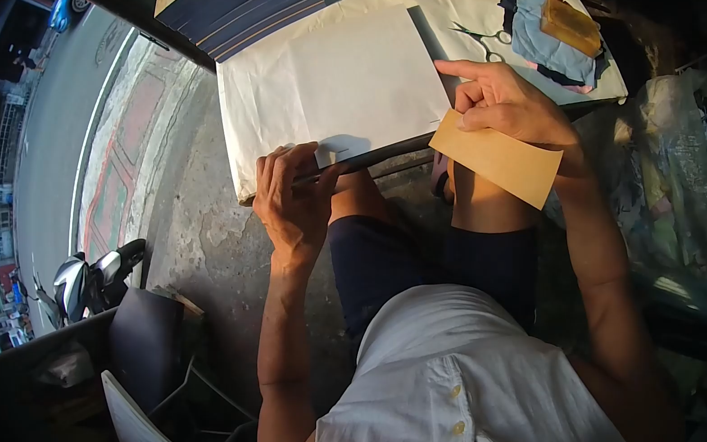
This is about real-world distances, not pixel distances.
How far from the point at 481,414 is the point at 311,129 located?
32.7cm

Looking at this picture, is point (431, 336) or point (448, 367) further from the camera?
point (431, 336)

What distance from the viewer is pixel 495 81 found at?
0.209 m

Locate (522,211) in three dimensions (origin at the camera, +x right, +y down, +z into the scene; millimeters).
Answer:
(246, -12, 348)

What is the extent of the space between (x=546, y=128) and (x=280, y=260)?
1.022 ft

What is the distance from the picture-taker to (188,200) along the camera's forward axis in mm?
1215

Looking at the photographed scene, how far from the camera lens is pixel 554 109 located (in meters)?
0.184

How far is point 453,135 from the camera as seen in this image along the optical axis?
0.260 meters

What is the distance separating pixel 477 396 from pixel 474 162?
219mm

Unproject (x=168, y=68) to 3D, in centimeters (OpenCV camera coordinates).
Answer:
(-165.7, -130.9, 173.2)

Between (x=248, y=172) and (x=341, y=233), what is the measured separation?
1.031 feet

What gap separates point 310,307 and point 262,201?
0.969m

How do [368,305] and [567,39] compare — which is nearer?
[567,39]

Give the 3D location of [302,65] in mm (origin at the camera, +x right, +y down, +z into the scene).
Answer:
(-65, -187, 292)

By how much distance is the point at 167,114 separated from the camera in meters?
1.690

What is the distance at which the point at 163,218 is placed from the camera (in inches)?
52.86

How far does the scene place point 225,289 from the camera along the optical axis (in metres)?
1.215

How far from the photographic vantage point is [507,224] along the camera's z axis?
0.359 metres

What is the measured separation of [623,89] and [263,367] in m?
0.682

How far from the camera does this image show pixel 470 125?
0.232 m

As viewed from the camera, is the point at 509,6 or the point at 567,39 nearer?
the point at 567,39
